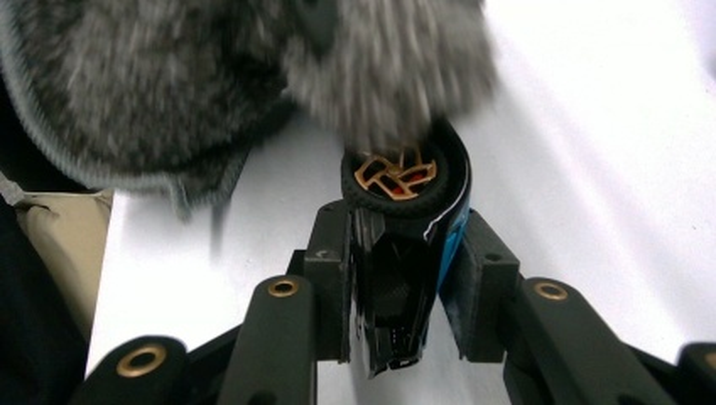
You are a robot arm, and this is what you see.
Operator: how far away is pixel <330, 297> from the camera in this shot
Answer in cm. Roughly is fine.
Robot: Looks like 7cm.
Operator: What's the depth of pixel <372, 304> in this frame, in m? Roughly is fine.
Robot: Roughly 0.08m from the viewpoint.
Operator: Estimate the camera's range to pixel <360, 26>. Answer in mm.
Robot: 70mm, roughly.
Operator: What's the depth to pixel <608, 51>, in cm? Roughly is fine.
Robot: It's about 19cm away.
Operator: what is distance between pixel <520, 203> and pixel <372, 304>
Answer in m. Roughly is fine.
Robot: Around 0.09m.
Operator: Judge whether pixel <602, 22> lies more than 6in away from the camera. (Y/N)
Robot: Y.
